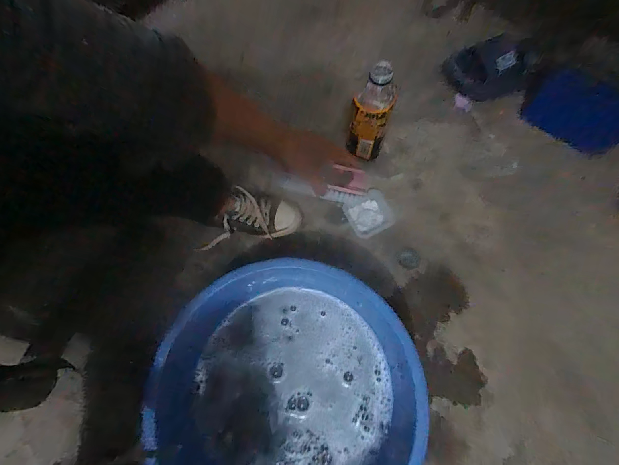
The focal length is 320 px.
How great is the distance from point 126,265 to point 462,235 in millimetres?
674

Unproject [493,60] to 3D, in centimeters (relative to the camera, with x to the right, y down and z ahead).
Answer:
(40.2, -37.7, 69.7)

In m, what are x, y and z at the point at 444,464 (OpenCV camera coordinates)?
(0.221, 0.381, 0.523)

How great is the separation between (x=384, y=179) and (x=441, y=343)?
13.61 inches

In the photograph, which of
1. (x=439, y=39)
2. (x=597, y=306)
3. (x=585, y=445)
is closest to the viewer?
(x=585, y=445)

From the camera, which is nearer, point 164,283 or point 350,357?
point 350,357

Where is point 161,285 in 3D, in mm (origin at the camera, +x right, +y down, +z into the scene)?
(-299, 106, 639)

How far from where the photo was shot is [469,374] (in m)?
0.560

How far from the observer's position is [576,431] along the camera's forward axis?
1.740ft

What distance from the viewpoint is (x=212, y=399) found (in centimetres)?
52.1

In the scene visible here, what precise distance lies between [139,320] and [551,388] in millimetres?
765

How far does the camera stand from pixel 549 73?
2.202ft

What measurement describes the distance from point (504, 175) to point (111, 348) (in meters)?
0.880

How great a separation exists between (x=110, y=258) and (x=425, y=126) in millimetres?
715

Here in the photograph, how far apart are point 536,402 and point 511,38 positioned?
0.704 metres

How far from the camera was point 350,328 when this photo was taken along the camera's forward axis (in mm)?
548

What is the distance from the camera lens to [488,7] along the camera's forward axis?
643 millimetres

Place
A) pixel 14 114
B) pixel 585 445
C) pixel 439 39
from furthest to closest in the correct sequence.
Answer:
pixel 439 39
pixel 585 445
pixel 14 114

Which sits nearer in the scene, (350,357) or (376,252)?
(350,357)

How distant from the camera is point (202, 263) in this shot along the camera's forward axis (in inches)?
25.80

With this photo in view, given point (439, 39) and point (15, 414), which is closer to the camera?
point (15, 414)

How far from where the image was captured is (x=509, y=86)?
2.338ft

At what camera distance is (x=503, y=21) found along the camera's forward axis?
65.3cm
